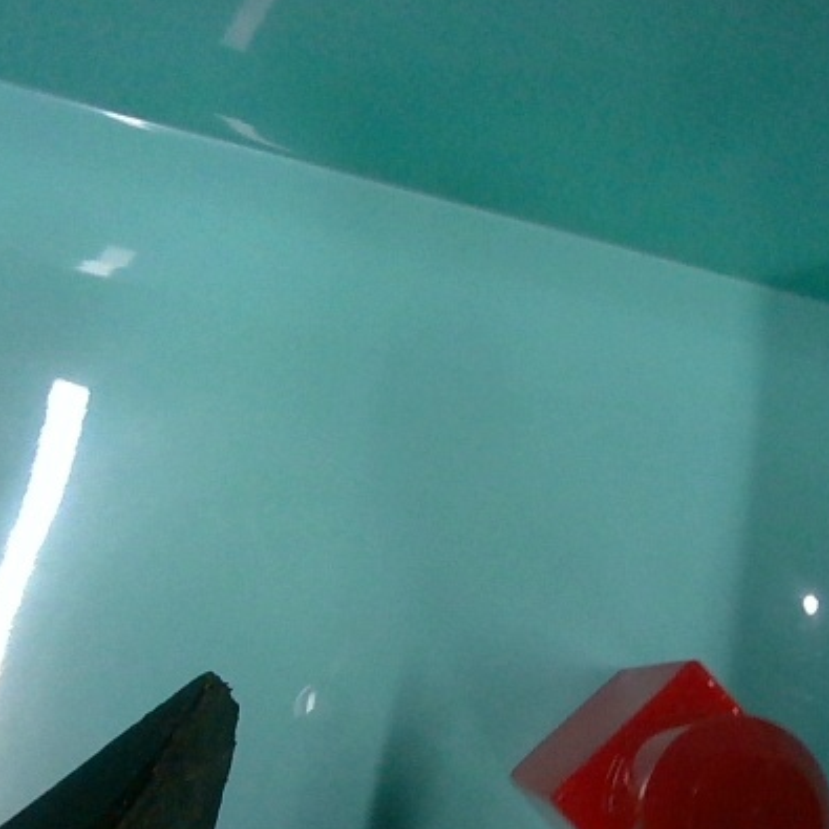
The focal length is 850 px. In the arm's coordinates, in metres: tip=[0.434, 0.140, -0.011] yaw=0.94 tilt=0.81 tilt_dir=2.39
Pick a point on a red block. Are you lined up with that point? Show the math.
Red block: at (691, 811)
Where the gripper would land, going straight down: (509, 714)
Offset right in the image ≈ 0.016 m
Offset up in the image ≈ -0.013 m
Image right, in the arm's axes = (cos(yaw), sin(yaw)) = (cos(0.94), sin(0.94)) = (0.590, 0.808)
Image up, in the arm's axes = (-sin(yaw), cos(yaw)) = (-0.808, 0.590)
Move = offset right · image right + offset up · image up = 0.016 · (0.590, 0.808) + (-0.013) · (-0.808, 0.590) = (0.020, 0.005) m
Target = tip + move = (0.434, 0.140) + (0.020, 0.005) = (0.454, 0.145) m
Length of the move = √(0.020² + 0.005²) = 0.021 m
Lined up (within 0.02 m)? 0.021 ≥ 0.02, so no
